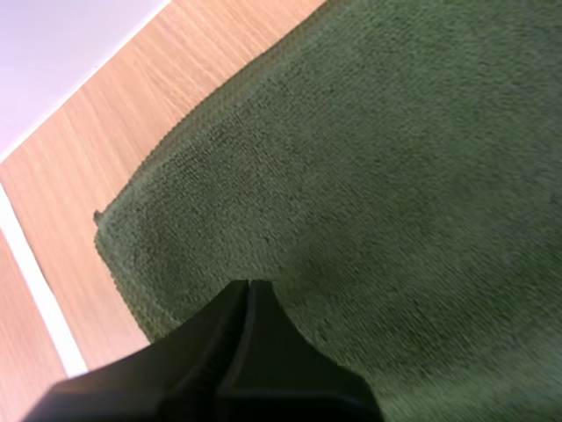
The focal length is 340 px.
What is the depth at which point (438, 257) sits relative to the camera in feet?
0.377

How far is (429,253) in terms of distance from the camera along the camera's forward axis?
4.55 inches

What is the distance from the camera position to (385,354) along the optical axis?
119 millimetres

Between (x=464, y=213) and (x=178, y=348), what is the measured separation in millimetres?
96

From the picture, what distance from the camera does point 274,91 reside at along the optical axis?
0.451 ft

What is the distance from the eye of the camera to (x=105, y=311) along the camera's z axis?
157 mm

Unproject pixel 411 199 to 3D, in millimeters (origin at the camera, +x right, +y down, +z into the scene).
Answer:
(43, -3, 118)

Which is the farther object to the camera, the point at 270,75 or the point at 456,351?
the point at 270,75

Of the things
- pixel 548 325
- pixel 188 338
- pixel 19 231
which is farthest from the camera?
pixel 19 231

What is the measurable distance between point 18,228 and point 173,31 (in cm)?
12.9

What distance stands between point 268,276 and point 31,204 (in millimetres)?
136

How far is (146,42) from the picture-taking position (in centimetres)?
16.3

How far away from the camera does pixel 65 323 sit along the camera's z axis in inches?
6.41

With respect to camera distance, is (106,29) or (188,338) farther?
(106,29)

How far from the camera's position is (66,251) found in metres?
0.167

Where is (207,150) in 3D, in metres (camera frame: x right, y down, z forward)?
(-0.033, -0.024, 0.143)

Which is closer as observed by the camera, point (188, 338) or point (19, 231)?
point (188, 338)

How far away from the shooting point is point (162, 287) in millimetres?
145

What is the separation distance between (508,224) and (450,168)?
25 mm

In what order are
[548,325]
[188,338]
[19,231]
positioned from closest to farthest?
[188,338] → [548,325] → [19,231]

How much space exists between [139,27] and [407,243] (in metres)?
0.155

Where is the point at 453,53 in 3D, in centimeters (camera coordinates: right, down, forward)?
(5.8, -5.4, 11.8)
